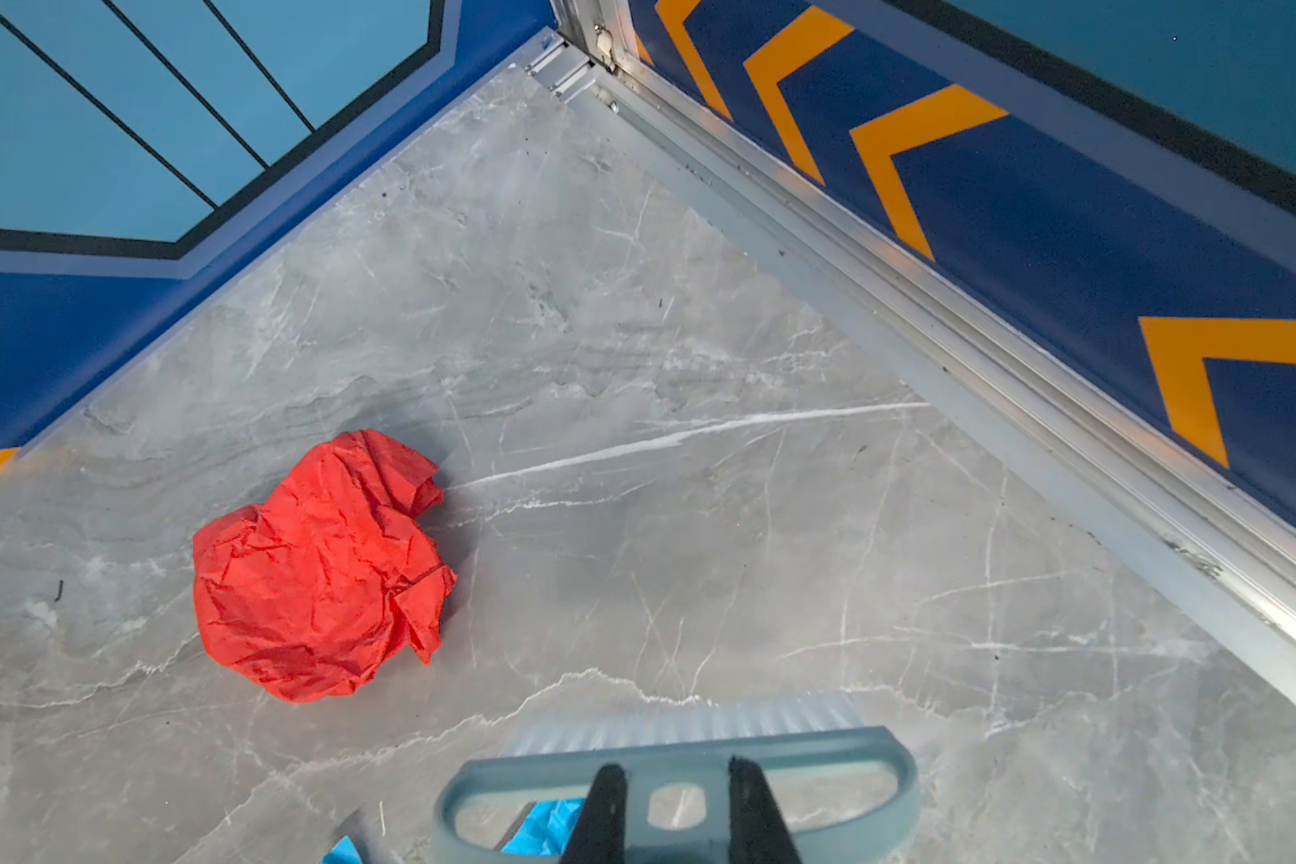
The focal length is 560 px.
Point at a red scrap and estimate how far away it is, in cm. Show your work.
Position in the image: (322, 586)
Edges: (193, 594), (434, 546)
Size in pixels = √((434 - 193)² + (594 - 546)²) = 246 px
True size ≈ 10.5 cm
Distance from the camera = focal length × true size / size in pixels = 560 × 10.5 / 246 = 23.9 cm
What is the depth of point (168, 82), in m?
0.295
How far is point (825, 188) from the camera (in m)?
0.350
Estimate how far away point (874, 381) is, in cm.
25.2
